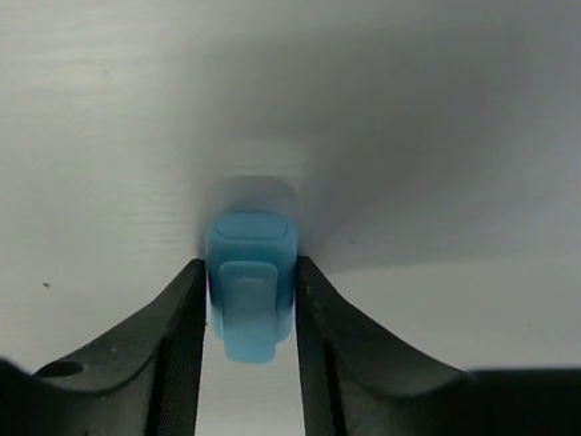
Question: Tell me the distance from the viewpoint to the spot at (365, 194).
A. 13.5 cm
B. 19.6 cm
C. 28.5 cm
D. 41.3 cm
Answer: A

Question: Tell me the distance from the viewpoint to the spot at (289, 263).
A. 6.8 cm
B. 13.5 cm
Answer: B

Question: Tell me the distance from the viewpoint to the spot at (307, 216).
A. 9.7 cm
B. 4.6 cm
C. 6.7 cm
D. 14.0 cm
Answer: D

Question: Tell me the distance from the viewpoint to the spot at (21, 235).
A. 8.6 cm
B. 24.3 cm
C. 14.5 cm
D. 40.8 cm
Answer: C

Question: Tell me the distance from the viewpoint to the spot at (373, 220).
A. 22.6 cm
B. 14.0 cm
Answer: B

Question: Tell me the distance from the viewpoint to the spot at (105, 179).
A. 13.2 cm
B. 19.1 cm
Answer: A

